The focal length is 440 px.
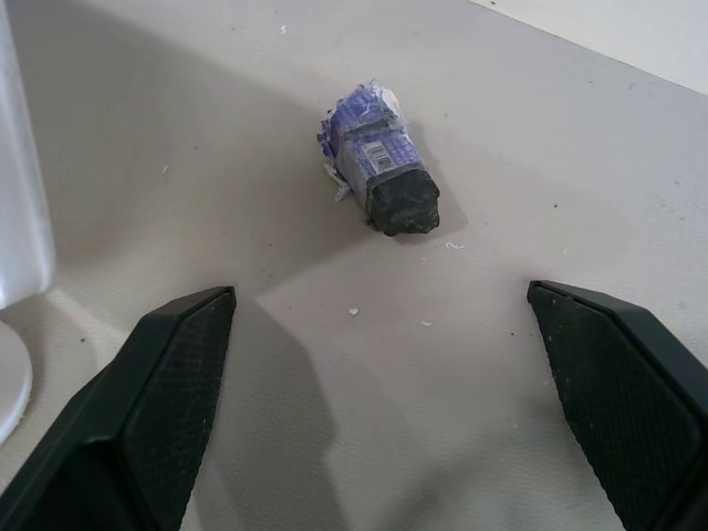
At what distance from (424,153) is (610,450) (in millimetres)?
83

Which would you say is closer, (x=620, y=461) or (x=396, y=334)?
(x=620, y=461)

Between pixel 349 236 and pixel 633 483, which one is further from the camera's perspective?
pixel 349 236

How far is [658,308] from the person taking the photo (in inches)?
3.97

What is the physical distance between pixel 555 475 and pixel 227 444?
64 millimetres

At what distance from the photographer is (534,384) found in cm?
9.2

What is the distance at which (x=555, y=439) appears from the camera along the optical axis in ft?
0.284

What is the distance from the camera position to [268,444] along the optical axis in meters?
0.087

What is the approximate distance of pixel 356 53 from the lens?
14.1 centimetres

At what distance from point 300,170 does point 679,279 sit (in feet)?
0.326

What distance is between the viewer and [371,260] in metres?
0.106

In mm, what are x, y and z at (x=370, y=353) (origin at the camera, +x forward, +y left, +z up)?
(96, -5, -19)

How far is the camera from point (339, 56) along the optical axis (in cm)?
14.0

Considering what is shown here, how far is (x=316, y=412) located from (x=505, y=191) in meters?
0.074

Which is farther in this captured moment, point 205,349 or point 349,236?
point 349,236

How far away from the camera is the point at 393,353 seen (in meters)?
0.096

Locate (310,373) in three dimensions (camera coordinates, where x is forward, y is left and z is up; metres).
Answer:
(0.094, 0.008, -0.023)

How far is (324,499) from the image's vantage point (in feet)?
0.267

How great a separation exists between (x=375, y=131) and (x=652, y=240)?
0.250ft

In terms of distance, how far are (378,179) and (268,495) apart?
0.224 ft

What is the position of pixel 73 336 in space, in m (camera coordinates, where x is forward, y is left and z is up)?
(0.096, 0.061, -0.016)
